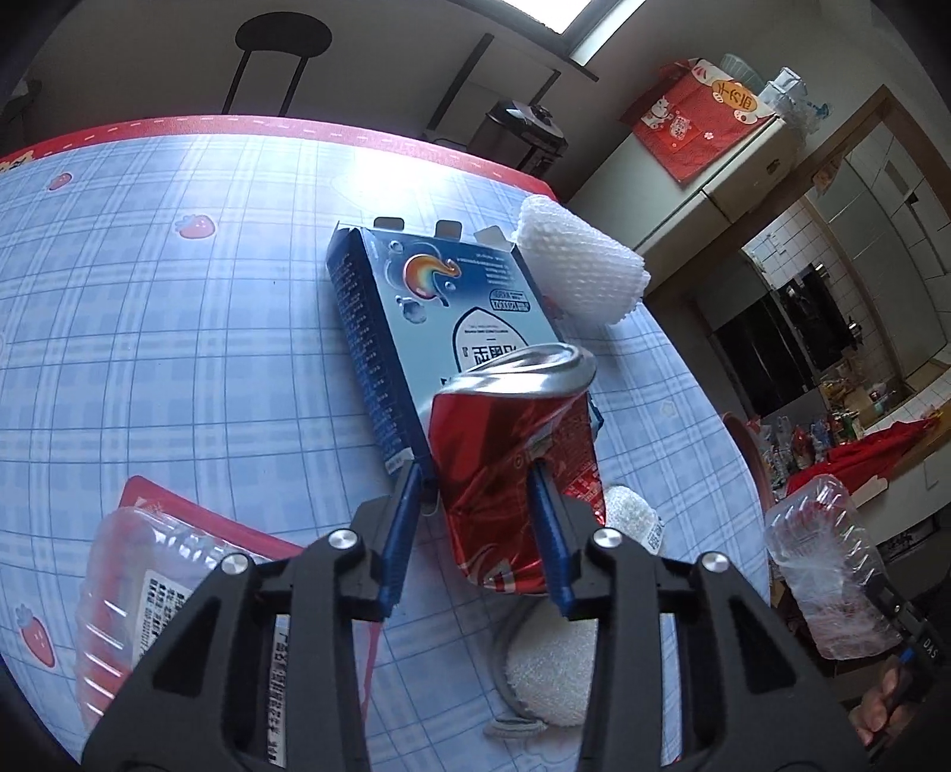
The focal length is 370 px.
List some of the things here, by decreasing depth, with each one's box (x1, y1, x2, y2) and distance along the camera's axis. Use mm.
1. black trash can: [467, 100, 568, 178], 884 mm
2. blue cardboard box: [327, 221, 559, 488], 166 mm

